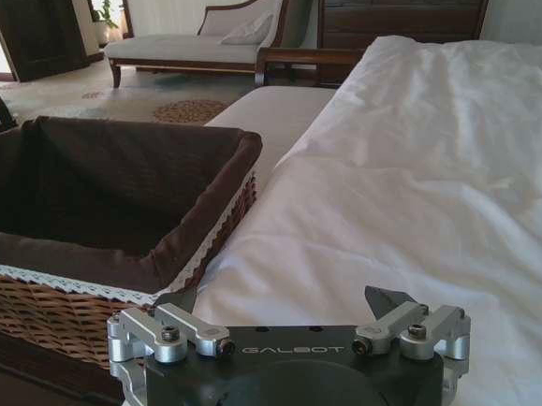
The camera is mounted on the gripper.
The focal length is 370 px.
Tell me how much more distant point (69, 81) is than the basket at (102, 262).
Close to 3.15 metres.

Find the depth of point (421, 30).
Maybe 2.62 metres.

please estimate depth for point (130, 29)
Roughly 3.68 metres from the viewpoint.

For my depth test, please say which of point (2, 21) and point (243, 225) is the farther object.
It would be point (2, 21).

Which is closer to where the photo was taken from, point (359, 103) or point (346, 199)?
Pretty sure it's point (346, 199).

